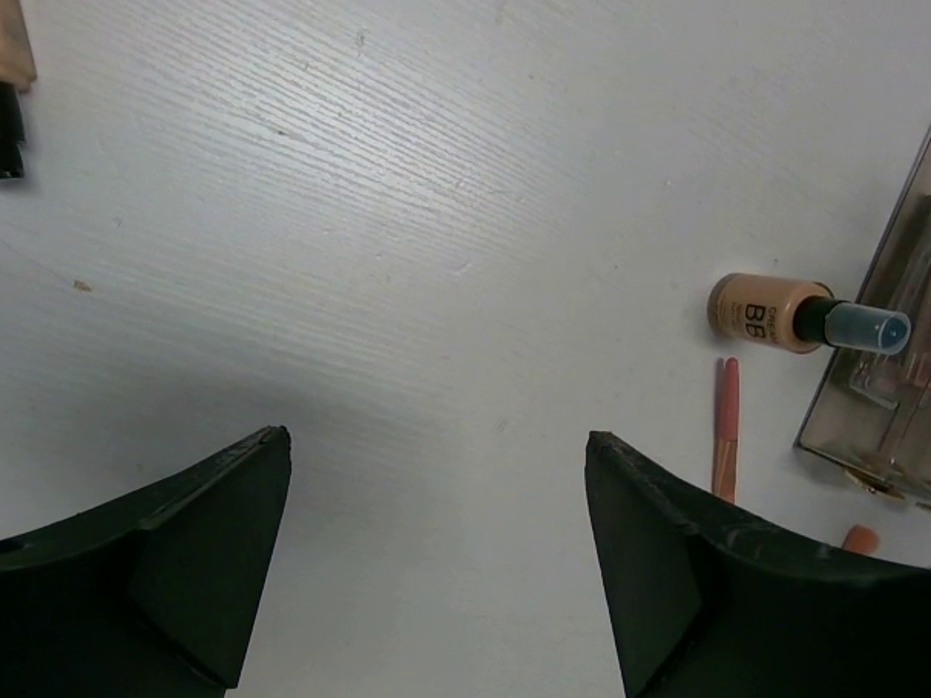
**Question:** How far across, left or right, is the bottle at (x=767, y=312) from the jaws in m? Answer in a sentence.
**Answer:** Measured sideways from the fingers, the position of the bottle at (x=767, y=312) is 0.161 m to the right.

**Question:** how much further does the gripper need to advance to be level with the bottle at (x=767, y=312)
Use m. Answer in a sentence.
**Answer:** In the gripper's forward direction, the gap from the tips to the bottle at (x=767, y=312) measures 0.134 m.

